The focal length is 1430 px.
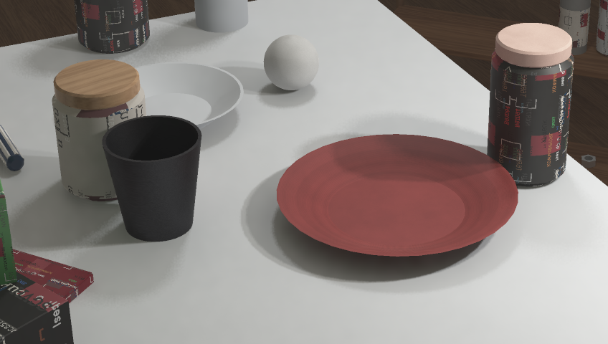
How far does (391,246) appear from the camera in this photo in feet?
3.928

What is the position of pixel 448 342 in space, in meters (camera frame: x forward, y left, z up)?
(1.089, -0.110, -0.130)

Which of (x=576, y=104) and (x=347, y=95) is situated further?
(x=576, y=104)

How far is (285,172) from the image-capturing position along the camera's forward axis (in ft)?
4.194

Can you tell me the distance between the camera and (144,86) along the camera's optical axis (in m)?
1.464

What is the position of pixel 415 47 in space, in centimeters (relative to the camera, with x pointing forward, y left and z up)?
(155.7, -12.1, 13.5)

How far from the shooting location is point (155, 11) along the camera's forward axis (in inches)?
134.81

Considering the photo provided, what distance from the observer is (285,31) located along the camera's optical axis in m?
1.603

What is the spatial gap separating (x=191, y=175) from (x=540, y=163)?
314 millimetres

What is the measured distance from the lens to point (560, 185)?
4.240 feet

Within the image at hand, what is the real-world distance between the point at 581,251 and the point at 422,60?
1.296ft

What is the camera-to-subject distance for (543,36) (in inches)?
49.26

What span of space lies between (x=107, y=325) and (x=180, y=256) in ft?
0.355

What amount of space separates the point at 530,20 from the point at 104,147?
2.272m

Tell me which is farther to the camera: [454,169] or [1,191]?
[454,169]

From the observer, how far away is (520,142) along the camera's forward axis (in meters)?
1.264

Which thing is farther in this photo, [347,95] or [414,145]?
[347,95]
